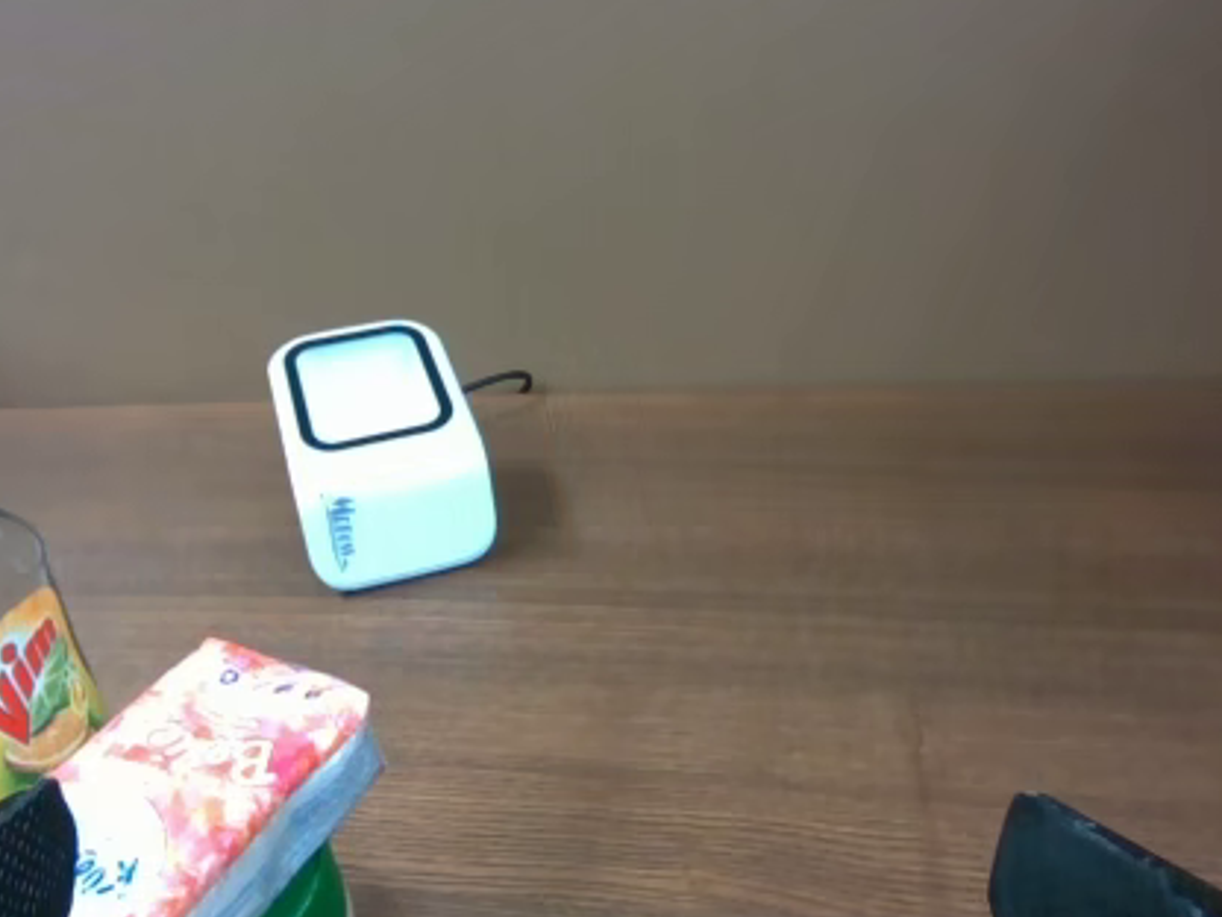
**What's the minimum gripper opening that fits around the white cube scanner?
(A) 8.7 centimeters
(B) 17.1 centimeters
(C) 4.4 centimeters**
A

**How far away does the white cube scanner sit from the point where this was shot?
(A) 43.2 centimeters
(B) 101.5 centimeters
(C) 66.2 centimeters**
A

